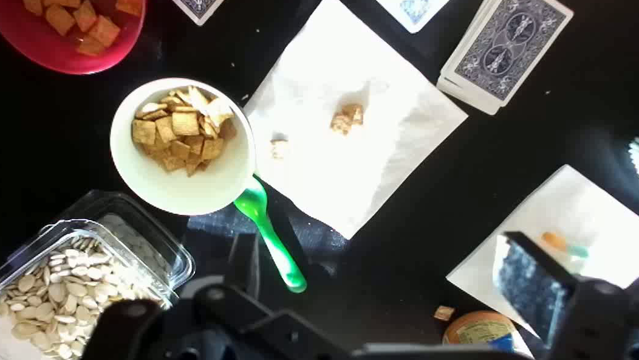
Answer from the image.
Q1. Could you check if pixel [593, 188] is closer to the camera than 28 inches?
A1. yep

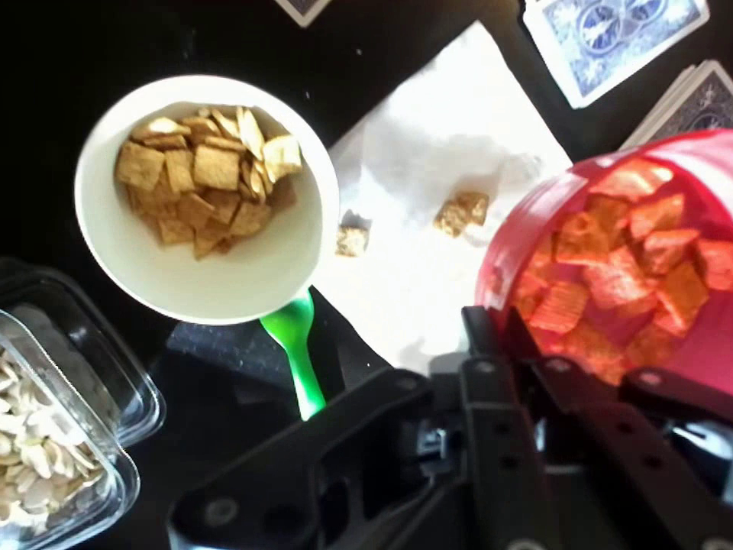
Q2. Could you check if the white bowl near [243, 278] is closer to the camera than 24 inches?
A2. yep

